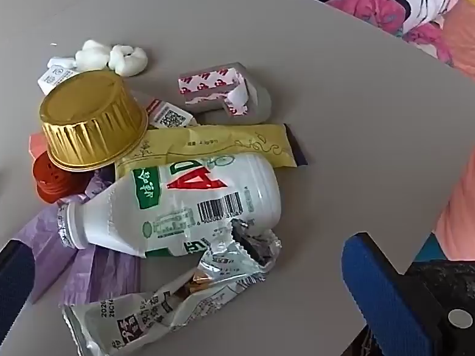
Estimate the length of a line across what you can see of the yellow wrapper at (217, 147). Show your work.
Physical size ≈ 11.6 cm
Edges: (129, 152), (291, 144)
Apparent size = sqrt((291 - 129)^2 + (152 - 144)^2) = 162 px
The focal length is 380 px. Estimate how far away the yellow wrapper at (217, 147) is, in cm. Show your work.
Depth = focal length * physical size / apparent size = 380 * 11.6 / 162 = 27.2 cm
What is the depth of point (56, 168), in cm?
26.0
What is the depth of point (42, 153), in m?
0.271
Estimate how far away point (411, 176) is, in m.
0.249
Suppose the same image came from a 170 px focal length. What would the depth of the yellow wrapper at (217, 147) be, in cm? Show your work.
Depth = focal length * physical size / apparent size = 170 * 11.6 / 162 = 12.2 cm
